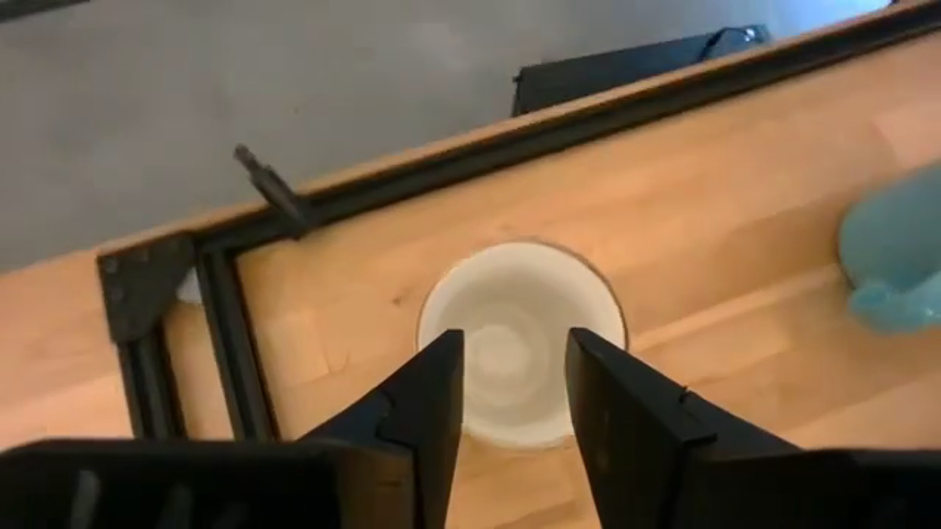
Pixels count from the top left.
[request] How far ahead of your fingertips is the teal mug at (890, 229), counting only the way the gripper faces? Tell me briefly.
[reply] Approximately 7.9 inches.
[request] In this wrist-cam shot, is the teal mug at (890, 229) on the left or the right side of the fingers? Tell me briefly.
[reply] Right.
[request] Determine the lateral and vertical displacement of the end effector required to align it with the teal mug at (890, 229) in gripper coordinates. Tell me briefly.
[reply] Shift 10.2 inches to the right and 1.0 inches down.
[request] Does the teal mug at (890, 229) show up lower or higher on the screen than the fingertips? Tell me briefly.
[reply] In the photo, the teal mug at (890, 229) appears higher than the fingertips.
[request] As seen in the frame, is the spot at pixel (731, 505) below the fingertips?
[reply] Yes.
